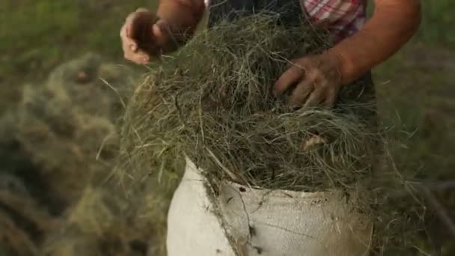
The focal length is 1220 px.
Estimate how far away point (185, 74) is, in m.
2.909
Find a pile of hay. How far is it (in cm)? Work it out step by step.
Location: (245, 114)
Endpoints: (135, 92), (376, 139)
Size in the image = √((376 − 135)² + (139 − 92)²) = 246 px
Physical size ≈ 56.0 cm
Depth = focal length × physical size ÷ size in the image = 1220 × 56.0 ÷ 246 = 277.7 cm
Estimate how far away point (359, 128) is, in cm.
278.0
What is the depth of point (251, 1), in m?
3.074
